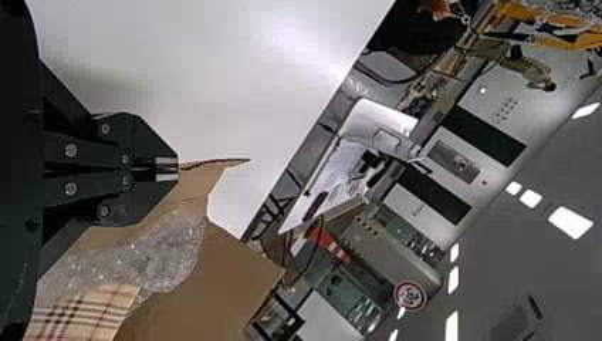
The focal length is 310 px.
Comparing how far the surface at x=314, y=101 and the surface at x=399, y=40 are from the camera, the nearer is the surface at x=314, y=101.
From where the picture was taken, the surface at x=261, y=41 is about 0.340 m away.
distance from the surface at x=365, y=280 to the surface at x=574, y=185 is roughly 5.574 m
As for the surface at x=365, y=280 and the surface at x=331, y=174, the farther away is the surface at x=365, y=280.
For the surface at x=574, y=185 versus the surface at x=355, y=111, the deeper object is the surface at x=574, y=185.
